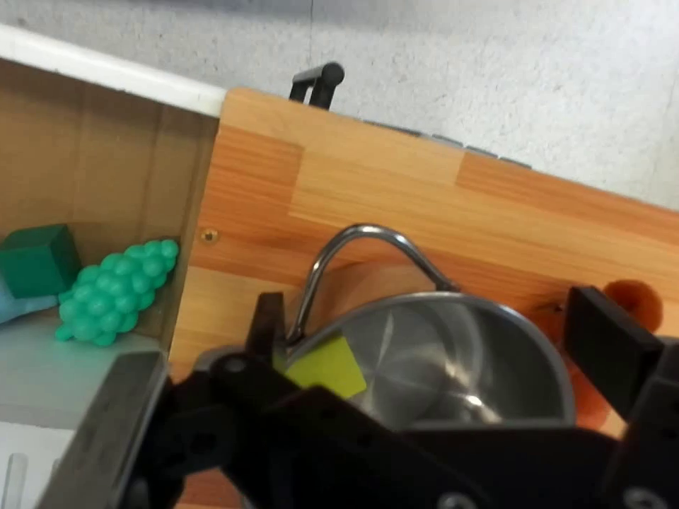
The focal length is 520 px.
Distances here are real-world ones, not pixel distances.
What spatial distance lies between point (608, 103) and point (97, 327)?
2.839ft

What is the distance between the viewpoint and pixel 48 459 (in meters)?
0.237

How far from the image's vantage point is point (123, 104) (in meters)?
0.280

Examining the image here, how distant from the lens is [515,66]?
2.689 feet

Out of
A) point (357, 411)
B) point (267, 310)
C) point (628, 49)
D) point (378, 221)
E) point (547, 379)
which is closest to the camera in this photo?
point (357, 411)

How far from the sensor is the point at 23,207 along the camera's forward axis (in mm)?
295

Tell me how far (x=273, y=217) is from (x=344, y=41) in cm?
62.5

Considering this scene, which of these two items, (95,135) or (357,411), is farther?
(95,135)

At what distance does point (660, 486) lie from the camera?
7.0 centimetres

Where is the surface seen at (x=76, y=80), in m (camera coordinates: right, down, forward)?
(-0.137, -0.091, 0.272)

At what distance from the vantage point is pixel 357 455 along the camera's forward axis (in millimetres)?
80

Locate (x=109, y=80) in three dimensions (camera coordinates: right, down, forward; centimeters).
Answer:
(-9.4, -7.1, 21.3)

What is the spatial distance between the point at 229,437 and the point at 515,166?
0.177 metres

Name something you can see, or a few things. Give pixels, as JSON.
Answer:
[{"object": "doll", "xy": [638, 305]}]

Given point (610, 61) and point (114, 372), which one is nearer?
point (114, 372)

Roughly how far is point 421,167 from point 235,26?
0.619 meters

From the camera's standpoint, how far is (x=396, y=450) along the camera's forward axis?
79 millimetres

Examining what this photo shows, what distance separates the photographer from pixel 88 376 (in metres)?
0.276
